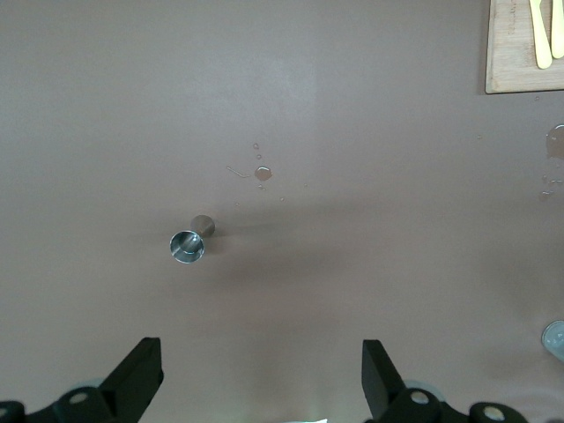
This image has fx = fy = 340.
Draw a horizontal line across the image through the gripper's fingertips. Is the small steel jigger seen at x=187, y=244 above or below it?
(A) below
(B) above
(B) above
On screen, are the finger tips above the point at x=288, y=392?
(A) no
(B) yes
(B) yes
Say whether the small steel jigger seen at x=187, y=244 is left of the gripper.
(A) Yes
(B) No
(A) Yes
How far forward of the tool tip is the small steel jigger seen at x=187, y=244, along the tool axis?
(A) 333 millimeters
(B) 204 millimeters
(A) 333 millimeters
